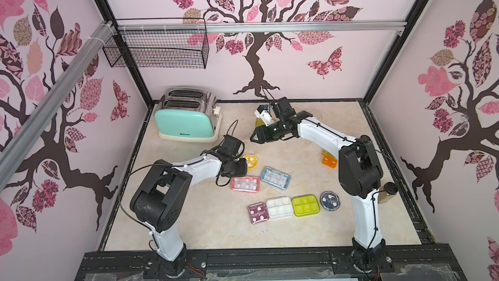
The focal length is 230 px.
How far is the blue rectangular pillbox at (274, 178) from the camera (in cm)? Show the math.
Physical span ~ 12.3 cm
Edges: (260, 172), (289, 183)
Span in pixels = sqrt((289 - 260)**2 + (183 - 172)**2) = 31 px
Distance from the camera = focal length * physical span / span in pixels = 230 * 12.3 / 31 = 91.3 cm
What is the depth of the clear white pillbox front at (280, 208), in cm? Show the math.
Physical span ~ 9.6 cm
Edges: (267, 209), (292, 206)
Span in pixels = sqrt((292 - 267)**2 + (209 - 206)**2) = 25 px
Distance from the camera = focal length * physical span / span in pixels = 230 * 9.6 / 25 = 88.3 cm
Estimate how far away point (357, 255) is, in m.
0.66
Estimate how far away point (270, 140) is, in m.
0.86
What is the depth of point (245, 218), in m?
0.85
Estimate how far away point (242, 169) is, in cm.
85.4
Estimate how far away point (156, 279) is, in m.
0.72
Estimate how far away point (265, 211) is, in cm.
84.6
